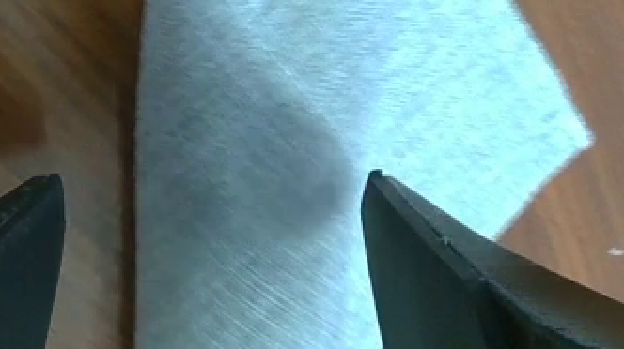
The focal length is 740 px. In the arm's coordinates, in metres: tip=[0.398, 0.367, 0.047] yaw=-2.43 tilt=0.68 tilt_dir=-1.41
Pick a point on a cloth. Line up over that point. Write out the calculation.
Cloth: at (339, 34)
Going straight down, the gripper lands at: (209, 188)
Error right in the picture ≈ 0.025 m
Error up in the picture ≈ 0.031 m
Picture right, in the arm's axes = (cos(yaw), sin(yaw)) = (cos(-2.43), sin(-2.43)) = (-0.757, -0.653)
Picture up, in the arm's axes = (-sin(yaw), cos(yaw)) = (0.653, -0.757)
Move = error right * picture right + error up * picture up = 0.025 * (-0.757, -0.653) + 0.031 * (0.653, -0.757) = (0.001, -0.040) m
Target = tip + move = (0.398, 0.367) + (0.001, -0.040) = (0.399, 0.327) m
Length of the move = sqrt(0.001^2 + (-0.040)^2) = 0.040 m
Lined up already (within 0.02 m)? 0.040 >= 0.02, so no
